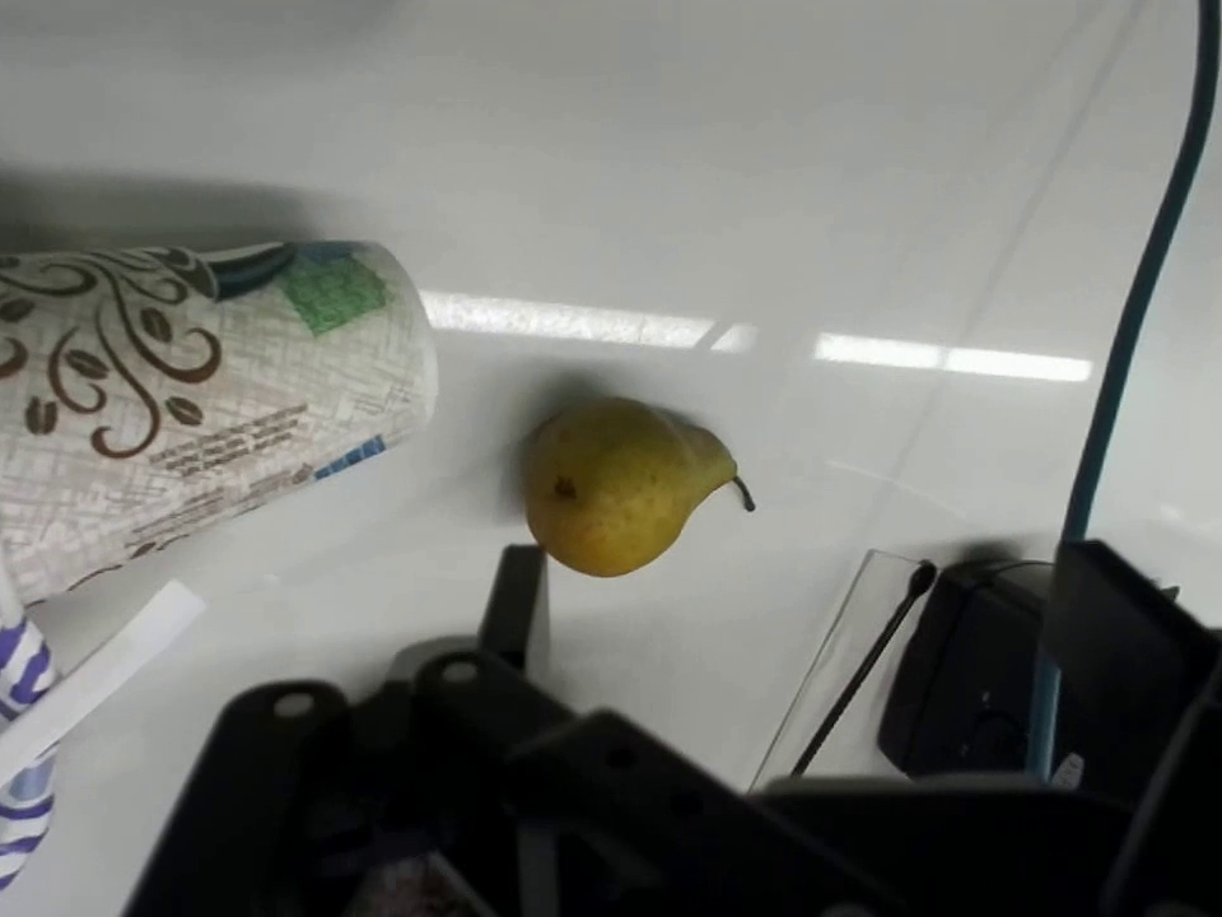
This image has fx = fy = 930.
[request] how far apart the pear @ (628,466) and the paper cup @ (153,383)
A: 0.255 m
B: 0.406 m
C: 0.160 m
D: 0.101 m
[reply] C: 0.160 m
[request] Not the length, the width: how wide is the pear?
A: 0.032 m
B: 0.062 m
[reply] B: 0.062 m
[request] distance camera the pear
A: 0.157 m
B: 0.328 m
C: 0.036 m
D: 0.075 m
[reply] B: 0.328 m
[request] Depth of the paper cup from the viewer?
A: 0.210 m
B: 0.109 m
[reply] A: 0.210 m
